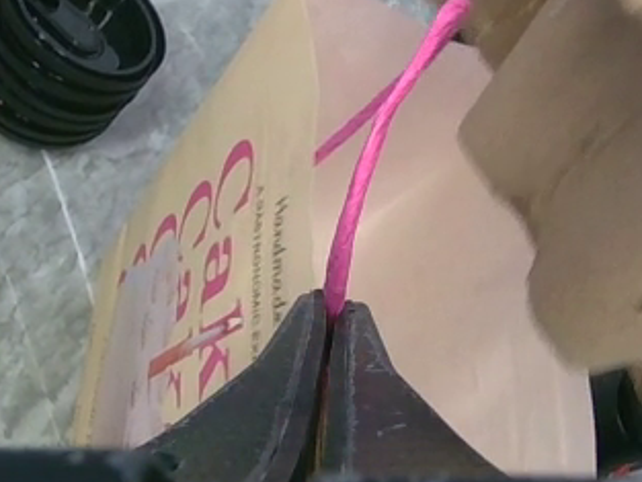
1. The spot at pixel <604, 259> from the spot at pixel <189, 456>, distance?
A) 1.5 inches
B) 3.1 inches
C) 6.8 inches
B)
2. The spot at pixel <130, 15> or the spot at pixel <620, 472>: which one is nearer the camera?
A) the spot at pixel <620, 472>
B) the spot at pixel <130, 15>
B)
3. How far into the scene is the spot at pixel <89, 64>, counting from the camera?
A) 3.5 inches
B) 16.0 inches
C) 5.8 inches
D) 9.7 inches
B)
4. Is the camera closer to the spot at pixel <604, 259> than to the spot at pixel <499, 158>?
A) No
B) Yes
B)
5. how far away is the spot at pixel <189, 456> from the camera in this shot
A) 1.8 inches
B) 3.1 inches
B)
6. What's the depth to the spot at pixel <546, 232>?
A) 9.4 inches
B) 5.6 inches
B)
7. Checking: how far is the spot at pixel <499, 158> from the spot at pixel <546, 232>, in inches?
0.7 inches
